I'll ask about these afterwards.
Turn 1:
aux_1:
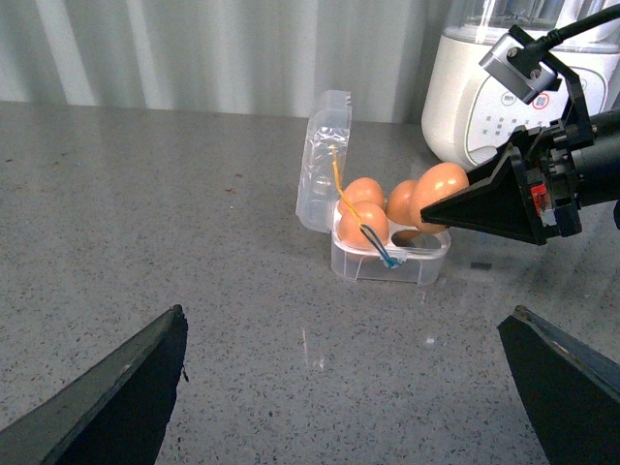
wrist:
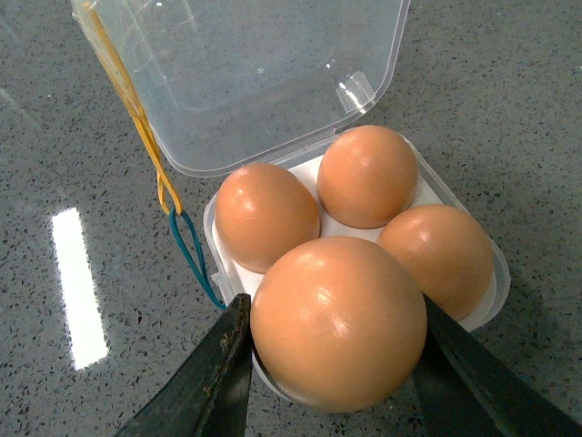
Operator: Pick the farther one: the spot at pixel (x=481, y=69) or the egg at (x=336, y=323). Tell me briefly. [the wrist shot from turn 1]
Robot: The spot at pixel (x=481, y=69) is the more distant one.
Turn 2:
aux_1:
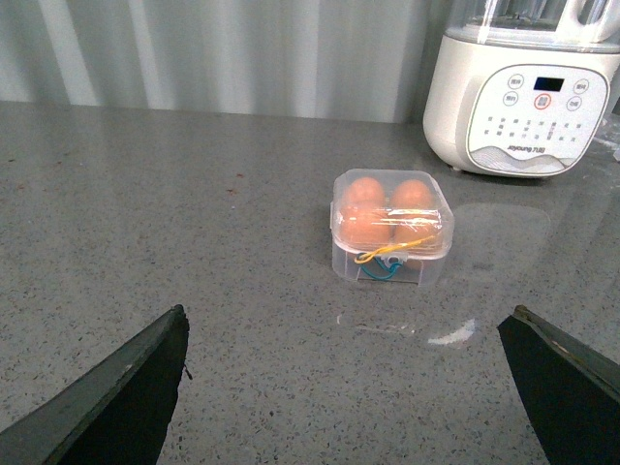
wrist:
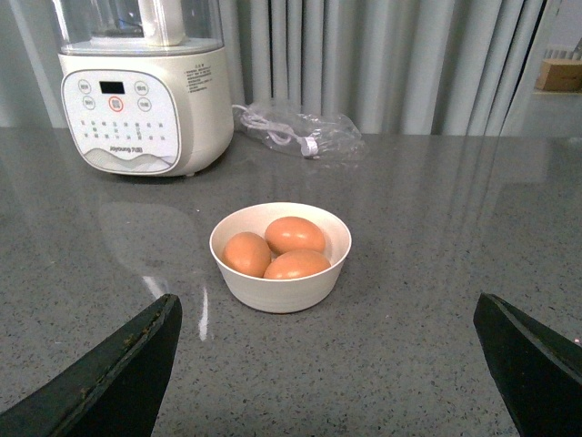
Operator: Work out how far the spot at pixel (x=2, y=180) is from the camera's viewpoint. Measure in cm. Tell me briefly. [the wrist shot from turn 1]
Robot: 22.9 cm or so.
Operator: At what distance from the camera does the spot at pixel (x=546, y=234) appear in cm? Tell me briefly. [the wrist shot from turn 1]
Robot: Approximately 17.8 cm.
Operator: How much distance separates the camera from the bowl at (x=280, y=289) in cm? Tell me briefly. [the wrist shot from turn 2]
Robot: The bowl at (x=280, y=289) sits about 26.8 cm away.
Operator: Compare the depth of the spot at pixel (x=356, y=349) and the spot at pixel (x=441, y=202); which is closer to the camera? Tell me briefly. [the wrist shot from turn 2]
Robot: It looks like the spot at pixel (x=356, y=349) is nearer.
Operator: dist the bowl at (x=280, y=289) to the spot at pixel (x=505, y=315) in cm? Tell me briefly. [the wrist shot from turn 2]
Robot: Close to 19.2 cm.
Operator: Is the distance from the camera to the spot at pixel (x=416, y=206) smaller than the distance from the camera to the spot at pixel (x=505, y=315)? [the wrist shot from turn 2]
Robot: no
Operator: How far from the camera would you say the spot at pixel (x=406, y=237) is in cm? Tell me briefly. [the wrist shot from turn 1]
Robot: Close to 12.1 cm.
